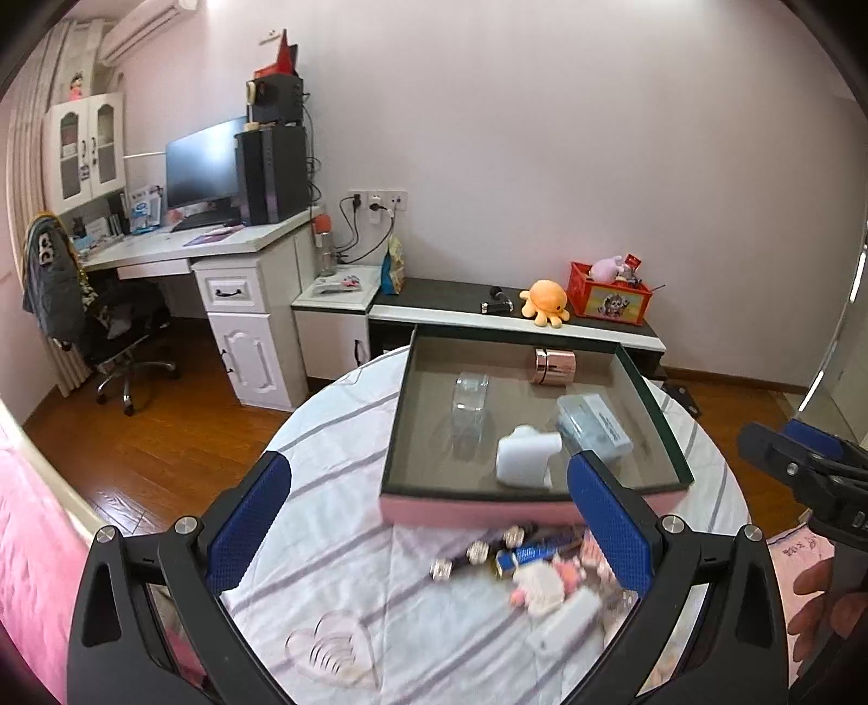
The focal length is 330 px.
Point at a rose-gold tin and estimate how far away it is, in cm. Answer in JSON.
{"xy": [555, 366], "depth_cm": 37.9}
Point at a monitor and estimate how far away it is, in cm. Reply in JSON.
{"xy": [201, 168], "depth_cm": 105.8}
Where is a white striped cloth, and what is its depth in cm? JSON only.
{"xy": [337, 488], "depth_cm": 27.7}
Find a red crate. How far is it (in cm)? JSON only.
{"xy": [611, 296], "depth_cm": 116.0}
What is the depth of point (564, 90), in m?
0.909
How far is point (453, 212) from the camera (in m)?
1.275
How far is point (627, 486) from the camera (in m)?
0.276
